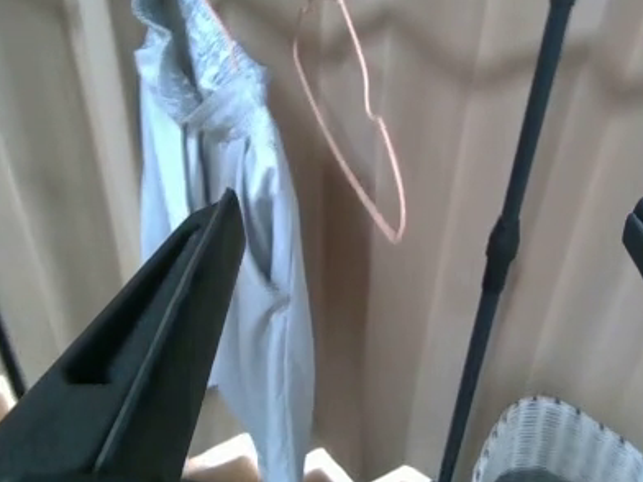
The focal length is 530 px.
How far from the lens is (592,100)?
0.581 metres

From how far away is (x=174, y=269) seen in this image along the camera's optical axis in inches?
5.78

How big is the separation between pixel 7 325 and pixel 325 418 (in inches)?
24.47

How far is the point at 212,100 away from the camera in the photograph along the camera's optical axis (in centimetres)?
41.4

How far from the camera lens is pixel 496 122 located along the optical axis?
26.36 inches

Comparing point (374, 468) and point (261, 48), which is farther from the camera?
point (374, 468)

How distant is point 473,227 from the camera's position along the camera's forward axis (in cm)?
74.2

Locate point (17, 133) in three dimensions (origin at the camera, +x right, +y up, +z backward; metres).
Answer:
(-0.448, 0.161, -0.860)

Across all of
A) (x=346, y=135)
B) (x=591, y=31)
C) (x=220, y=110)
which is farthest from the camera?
(x=346, y=135)

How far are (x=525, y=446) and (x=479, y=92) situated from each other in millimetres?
580

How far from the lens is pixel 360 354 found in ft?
3.222

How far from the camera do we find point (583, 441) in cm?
79.1

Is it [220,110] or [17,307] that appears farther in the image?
[17,307]

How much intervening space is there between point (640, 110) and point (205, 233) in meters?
0.614

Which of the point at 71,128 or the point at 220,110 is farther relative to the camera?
the point at 71,128

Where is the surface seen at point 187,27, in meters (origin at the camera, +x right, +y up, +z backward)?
(-0.118, 0.194, -0.500)

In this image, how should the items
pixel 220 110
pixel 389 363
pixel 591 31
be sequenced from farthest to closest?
pixel 389 363, pixel 591 31, pixel 220 110

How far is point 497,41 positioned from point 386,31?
0.448 feet

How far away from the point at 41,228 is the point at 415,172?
2.111 feet

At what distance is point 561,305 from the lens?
2.488 ft

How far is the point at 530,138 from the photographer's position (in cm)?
44.8

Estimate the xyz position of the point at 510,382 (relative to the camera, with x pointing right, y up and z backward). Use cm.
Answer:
(32.5, -24.4, -87.4)

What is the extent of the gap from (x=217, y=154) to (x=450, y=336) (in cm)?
57.0
